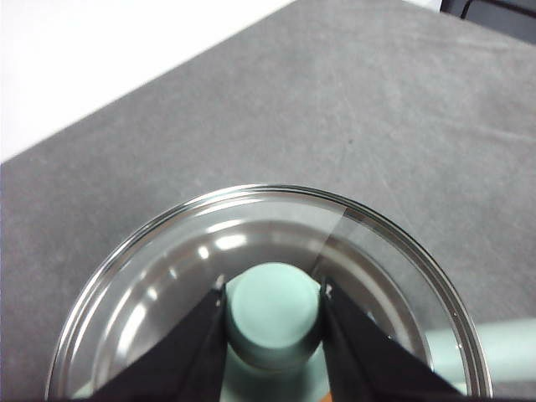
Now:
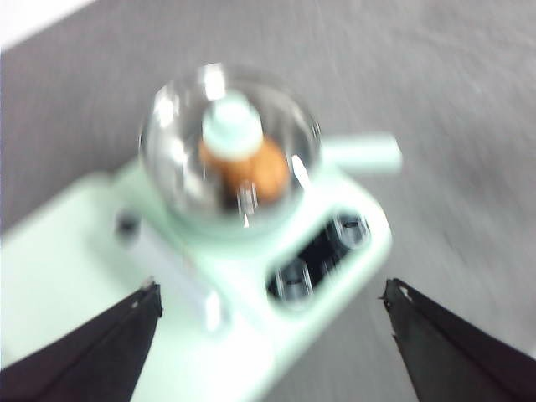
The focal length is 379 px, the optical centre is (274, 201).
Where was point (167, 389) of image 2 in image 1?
out of view
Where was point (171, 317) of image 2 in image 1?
out of view
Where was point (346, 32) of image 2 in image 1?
[389, 134]
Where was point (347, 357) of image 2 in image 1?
out of view
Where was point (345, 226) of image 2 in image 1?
out of view
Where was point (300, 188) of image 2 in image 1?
out of view
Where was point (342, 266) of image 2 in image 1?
out of view
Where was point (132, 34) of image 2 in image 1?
[126, 154]
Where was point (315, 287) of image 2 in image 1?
out of view
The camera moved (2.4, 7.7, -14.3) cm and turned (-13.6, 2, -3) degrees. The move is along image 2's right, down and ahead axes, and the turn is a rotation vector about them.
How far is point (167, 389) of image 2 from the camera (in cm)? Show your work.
In image 1: out of view, so can't triangulate
Depth ≈ 30.5 cm
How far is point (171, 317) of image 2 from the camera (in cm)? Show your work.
In image 1: out of view, so can't triangulate
Depth ≈ 32.4 cm
